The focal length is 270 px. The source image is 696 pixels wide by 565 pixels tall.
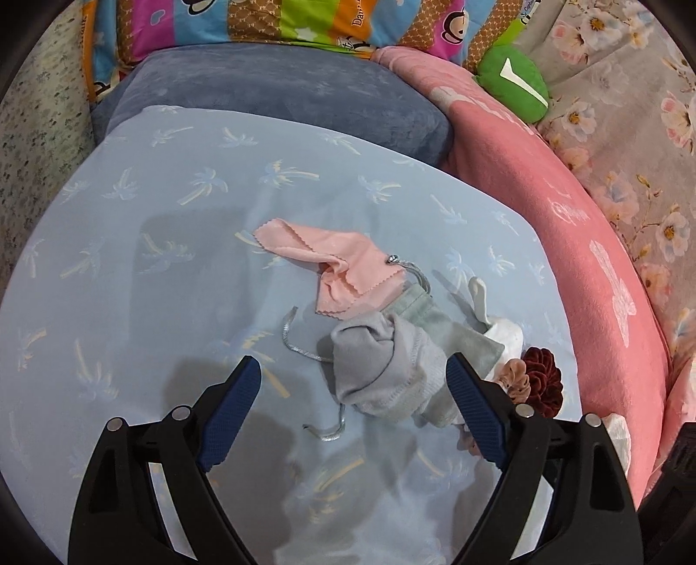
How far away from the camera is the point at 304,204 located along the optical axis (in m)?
0.222

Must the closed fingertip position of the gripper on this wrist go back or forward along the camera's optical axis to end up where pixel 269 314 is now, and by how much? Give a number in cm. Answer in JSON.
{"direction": "forward", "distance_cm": 3.7}

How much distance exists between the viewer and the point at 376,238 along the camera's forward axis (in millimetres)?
229

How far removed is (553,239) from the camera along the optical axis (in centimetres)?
37.1

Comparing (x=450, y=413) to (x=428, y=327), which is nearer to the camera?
(x=450, y=413)

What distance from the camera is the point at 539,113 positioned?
74.0cm

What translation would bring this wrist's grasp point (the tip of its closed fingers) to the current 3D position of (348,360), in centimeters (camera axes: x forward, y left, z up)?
(0.7, 0.3, -0.5)

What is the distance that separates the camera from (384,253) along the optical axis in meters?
0.224

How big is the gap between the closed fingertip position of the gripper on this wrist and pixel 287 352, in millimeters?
51

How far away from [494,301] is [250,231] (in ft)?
0.780

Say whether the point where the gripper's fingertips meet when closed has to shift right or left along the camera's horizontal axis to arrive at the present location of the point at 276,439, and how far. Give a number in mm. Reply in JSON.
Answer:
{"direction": "left", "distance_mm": 45}

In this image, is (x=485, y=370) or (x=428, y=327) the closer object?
(x=485, y=370)

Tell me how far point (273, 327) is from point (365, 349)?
0.064 metres

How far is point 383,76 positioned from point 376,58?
0.183 metres

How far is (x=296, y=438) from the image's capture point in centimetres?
13.6

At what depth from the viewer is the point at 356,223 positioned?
9.06 inches

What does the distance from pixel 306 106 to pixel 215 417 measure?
1.484 ft

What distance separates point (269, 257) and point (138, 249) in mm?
107

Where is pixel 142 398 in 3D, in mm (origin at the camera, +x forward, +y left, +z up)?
(112, 127, -69)

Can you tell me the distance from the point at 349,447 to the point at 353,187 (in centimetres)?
22.4

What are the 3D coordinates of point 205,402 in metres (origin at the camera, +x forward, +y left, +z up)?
(0.073, 0.050, -0.040)

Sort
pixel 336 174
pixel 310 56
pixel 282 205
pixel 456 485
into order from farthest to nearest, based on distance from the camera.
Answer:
pixel 310 56, pixel 336 174, pixel 282 205, pixel 456 485

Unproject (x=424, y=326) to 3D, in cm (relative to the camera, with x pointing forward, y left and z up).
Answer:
(19.9, -5.4, -3.2)

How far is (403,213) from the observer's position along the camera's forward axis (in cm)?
25.7

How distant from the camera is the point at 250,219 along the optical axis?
0.197 meters

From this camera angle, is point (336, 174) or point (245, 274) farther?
point (336, 174)

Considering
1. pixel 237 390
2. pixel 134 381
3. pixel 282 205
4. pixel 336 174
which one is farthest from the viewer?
pixel 336 174
